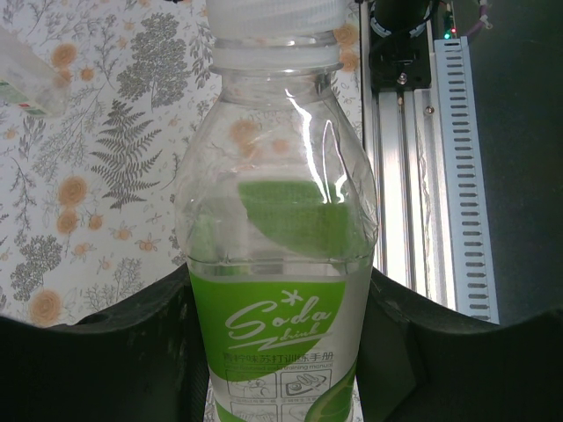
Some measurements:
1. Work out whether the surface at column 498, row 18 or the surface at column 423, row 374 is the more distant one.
the surface at column 498, row 18
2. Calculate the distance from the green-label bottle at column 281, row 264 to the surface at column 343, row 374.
approx. 0.046 m
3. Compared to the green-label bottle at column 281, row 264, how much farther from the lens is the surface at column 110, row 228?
approx. 0.344 m
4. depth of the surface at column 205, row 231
approx. 0.085 m
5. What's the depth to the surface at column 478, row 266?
approx. 0.365 m
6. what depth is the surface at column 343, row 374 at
approx. 0.104 m
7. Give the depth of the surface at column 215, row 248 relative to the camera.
approx. 0.085 m
